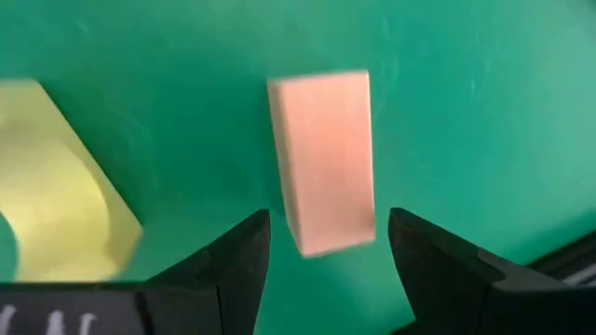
### Please state the horizontal and vertical adjustment that aligns the gripper's axis with the small pinkish-tan block.
Left: 4 mm, up: 29 mm

### What's the z-distance of the small pinkish-tan block from the camera?
85 mm

